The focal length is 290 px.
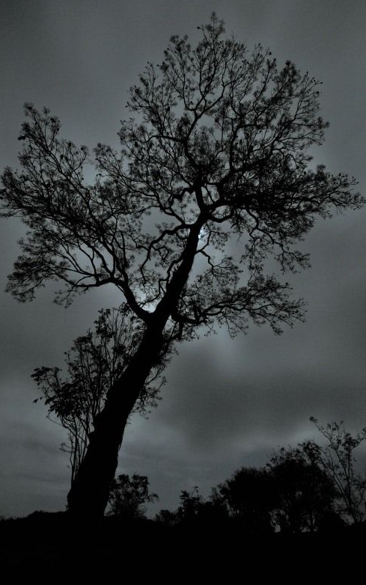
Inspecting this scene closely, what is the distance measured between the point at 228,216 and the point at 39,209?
21.8ft

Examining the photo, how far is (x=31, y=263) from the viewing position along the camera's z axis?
10222 mm

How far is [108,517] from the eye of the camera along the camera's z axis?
1770 cm

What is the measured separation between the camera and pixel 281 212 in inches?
414

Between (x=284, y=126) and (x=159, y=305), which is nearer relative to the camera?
(x=159, y=305)

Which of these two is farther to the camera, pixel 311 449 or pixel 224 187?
pixel 311 449

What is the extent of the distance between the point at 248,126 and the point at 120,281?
759cm

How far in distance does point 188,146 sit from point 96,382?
992 cm

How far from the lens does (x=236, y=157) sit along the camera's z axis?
11.0 metres

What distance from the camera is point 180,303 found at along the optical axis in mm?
12354

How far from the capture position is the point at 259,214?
10982 millimetres

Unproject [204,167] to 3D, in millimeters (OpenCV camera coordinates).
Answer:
(847, -4893, 11453)

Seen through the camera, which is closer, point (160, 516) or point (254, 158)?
point (254, 158)

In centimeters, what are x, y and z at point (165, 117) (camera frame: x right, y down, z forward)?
(-66, -668, 1121)

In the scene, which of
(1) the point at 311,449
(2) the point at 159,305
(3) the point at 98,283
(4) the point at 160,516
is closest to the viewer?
(2) the point at 159,305

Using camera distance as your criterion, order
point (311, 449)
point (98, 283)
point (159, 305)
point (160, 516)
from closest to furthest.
point (159, 305), point (98, 283), point (311, 449), point (160, 516)

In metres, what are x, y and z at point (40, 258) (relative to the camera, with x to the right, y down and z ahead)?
(-5.03, -1.20, 10.34)

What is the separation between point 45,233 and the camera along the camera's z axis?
1010 centimetres

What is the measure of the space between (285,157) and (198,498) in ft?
109

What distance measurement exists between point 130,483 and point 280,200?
1487 inches

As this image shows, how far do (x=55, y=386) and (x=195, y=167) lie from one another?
988 centimetres

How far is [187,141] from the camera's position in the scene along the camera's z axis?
37.2 feet

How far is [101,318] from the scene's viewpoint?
12274 millimetres
